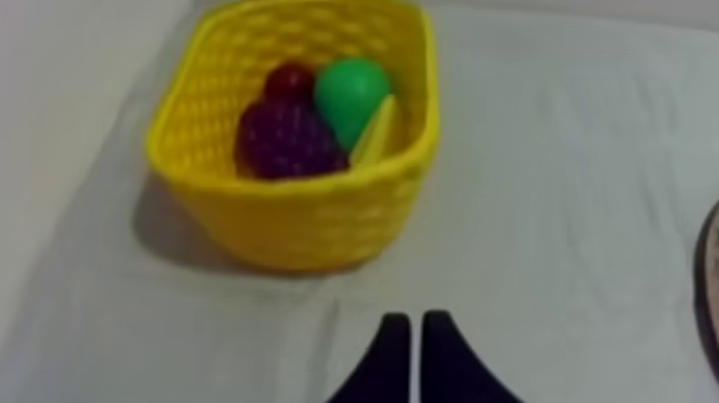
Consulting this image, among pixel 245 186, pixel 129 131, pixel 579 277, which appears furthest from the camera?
pixel 129 131

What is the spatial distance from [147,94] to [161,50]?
0.08 metres

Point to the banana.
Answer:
(379, 132)

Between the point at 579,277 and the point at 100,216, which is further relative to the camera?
the point at 100,216

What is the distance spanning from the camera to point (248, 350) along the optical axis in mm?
374

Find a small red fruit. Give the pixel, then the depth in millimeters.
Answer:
[290,81], 475 millimeters

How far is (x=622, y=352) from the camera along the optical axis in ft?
1.08

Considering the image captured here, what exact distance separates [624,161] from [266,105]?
0.30 meters

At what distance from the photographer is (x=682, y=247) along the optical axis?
1.215ft

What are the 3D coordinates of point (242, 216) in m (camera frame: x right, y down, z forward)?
(-0.071, 0.009, 0.338)

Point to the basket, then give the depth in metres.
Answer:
[296, 126], 0.425 metres

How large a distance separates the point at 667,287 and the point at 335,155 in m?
0.26

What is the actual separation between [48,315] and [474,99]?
425 mm

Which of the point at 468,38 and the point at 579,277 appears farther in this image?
the point at 468,38

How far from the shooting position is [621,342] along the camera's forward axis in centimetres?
33.4

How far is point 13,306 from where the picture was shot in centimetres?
40.7

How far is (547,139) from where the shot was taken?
461 millimetres

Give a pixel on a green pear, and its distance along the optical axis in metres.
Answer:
[350,99], 0.432 metres

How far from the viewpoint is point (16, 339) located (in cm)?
39.2

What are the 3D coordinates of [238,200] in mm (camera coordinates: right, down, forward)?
(-71, 0, 324)

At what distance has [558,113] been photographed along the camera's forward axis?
0.48m
